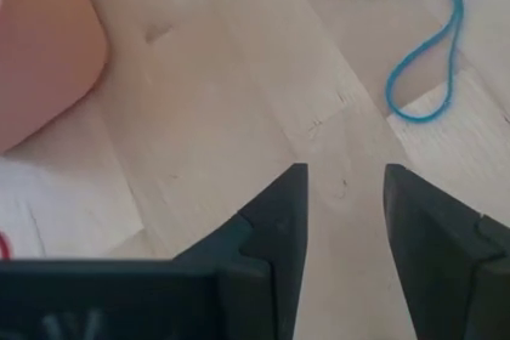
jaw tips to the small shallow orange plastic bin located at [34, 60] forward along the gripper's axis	3.7 in
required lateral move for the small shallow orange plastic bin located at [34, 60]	left
